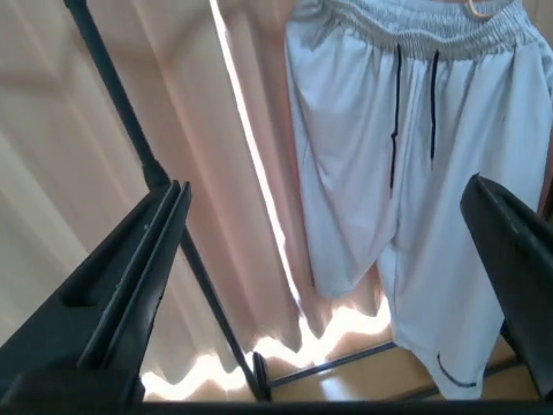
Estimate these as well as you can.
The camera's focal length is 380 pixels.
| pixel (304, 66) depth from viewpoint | 19.4 inches |
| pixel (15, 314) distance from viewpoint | 32.9 inches |
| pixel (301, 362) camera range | 42.9 inches |
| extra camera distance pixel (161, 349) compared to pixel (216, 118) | 16.8 inches |
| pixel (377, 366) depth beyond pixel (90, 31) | 24.8 inches |
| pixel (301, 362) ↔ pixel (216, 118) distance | 30.1 inches |
